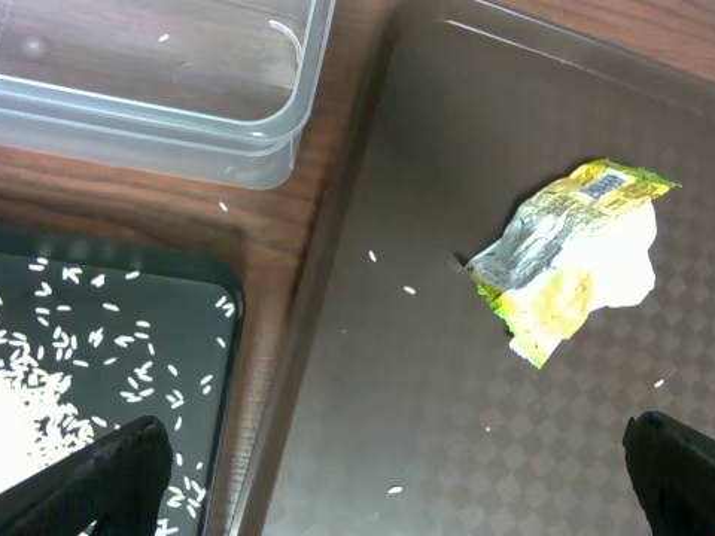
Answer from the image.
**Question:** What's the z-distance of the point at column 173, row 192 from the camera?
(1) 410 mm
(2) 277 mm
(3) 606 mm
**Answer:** 2

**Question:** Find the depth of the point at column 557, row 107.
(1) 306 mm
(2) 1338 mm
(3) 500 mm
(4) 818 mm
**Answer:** 1

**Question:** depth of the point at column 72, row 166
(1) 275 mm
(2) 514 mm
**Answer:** 1

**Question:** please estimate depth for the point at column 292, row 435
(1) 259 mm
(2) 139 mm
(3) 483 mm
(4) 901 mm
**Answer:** 1

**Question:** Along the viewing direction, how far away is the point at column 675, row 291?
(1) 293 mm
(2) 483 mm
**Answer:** 1

